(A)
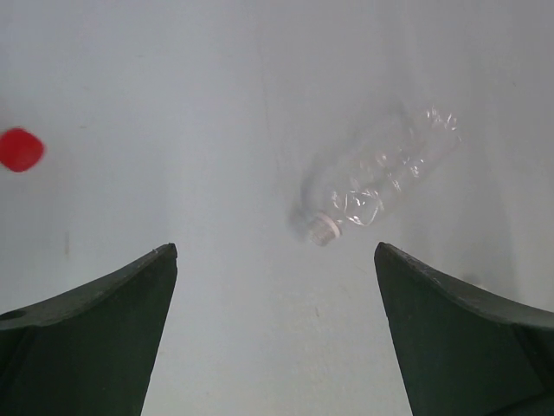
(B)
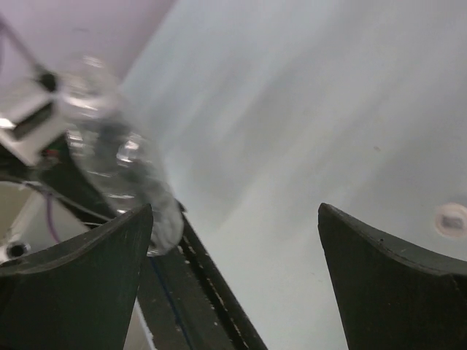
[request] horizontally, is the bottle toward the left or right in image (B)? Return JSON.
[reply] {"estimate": "left"}
